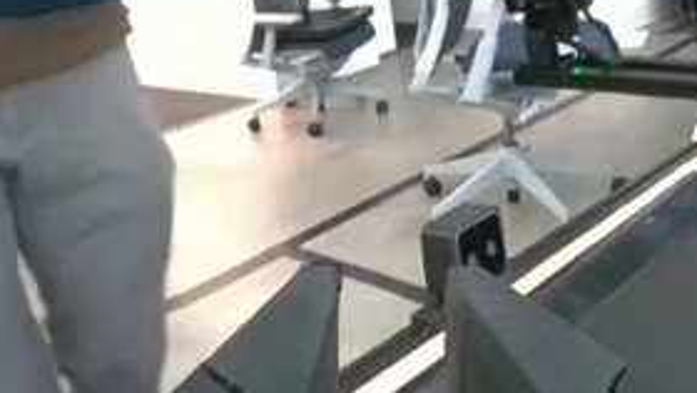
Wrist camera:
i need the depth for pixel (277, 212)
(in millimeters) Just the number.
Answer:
2775
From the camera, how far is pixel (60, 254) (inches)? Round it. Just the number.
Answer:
33
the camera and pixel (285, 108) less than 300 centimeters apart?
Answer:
no
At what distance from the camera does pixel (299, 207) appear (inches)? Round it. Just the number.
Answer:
110
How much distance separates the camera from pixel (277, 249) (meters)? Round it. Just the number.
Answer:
2.52
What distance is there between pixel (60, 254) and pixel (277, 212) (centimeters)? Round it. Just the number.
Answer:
194
